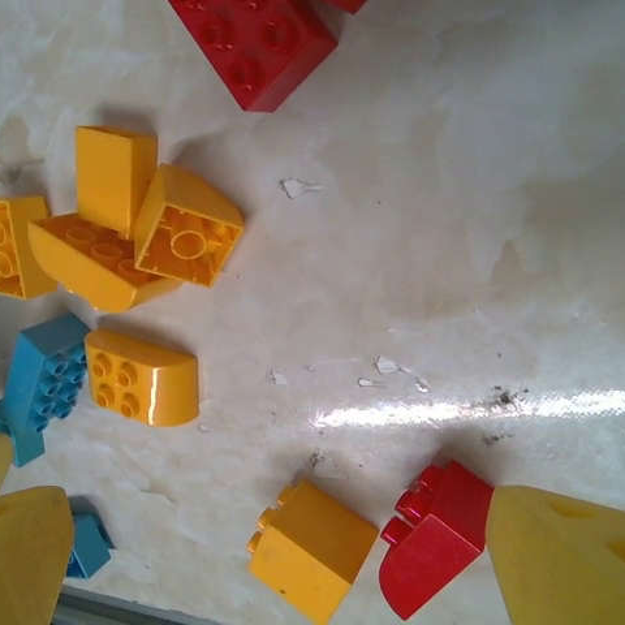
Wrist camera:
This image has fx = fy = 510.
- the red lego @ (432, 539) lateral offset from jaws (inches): 2.0 right
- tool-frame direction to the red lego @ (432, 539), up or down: down
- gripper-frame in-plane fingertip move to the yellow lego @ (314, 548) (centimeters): 1.4 right; 9.2 down
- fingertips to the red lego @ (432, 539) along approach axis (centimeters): 4.7
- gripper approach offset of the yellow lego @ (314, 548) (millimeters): 69
